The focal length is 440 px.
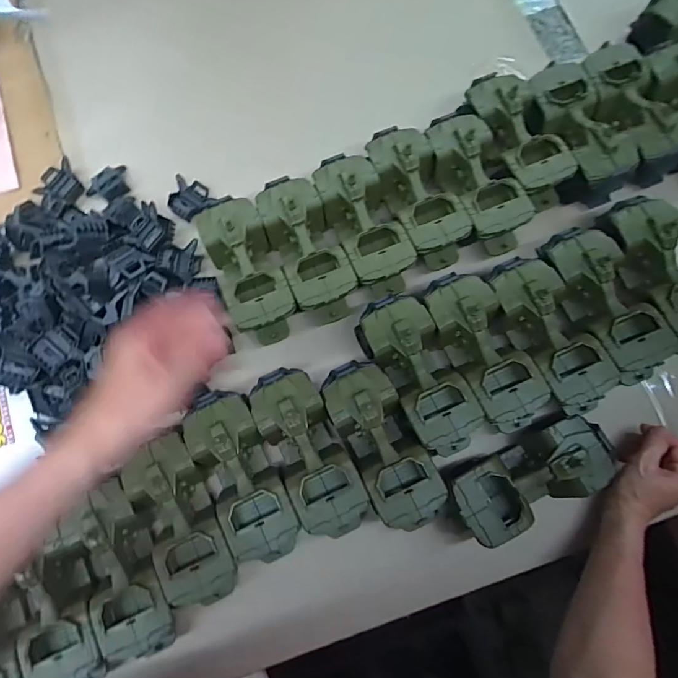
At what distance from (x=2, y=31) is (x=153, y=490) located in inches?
30.25

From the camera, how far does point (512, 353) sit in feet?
1.670

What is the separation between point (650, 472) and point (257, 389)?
0.437 metres

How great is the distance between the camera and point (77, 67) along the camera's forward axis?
686 mm

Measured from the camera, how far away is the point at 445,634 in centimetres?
85.8

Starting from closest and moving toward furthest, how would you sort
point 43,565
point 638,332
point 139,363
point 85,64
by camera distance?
point 139,363, point 43,565, point 638,332, point 85,64

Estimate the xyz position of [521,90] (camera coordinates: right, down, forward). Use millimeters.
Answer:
(224, -309, 571)

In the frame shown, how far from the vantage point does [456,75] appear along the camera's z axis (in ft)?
2.268

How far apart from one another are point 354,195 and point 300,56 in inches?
15.73

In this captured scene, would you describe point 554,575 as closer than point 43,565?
No

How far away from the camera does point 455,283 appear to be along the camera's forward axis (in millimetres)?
520

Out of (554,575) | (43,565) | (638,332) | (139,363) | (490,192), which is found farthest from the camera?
(554,575)

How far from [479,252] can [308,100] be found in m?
0.433

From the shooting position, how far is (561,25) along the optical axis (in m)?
0.698

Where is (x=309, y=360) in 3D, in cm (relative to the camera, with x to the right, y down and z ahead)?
(-4.0, 2.9, 56.7)

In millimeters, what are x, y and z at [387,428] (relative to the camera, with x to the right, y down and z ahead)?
(56, 107, 521)

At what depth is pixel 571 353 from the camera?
0.522 m

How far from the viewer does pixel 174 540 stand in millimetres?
448

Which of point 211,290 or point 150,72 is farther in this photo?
point 150,72

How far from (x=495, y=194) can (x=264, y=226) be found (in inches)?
11.59

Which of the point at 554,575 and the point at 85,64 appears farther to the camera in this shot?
the point at 554,575

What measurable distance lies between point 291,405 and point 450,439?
178mm

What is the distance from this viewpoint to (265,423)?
0.481 metres
